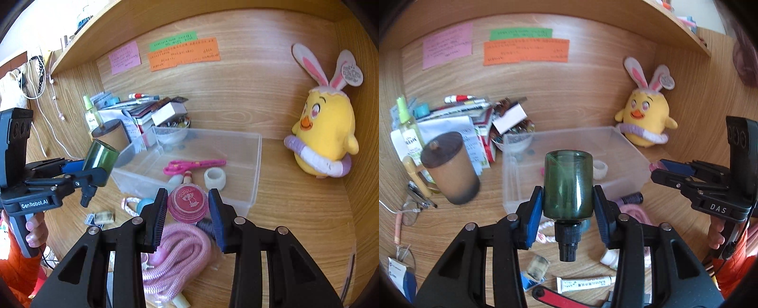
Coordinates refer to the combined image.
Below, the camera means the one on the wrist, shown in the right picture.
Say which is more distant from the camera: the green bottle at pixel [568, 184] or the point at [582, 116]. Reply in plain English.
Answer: For the green bottle at pixel [568, 184] versus the point at [582, 116], the deeper object is the point at [582, 116].
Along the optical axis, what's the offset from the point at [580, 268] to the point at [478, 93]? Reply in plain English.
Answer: The range offset of the point at [478, 93] beyond the point at [580, 268] is 0.126 meters.
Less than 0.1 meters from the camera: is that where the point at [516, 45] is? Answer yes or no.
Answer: No.
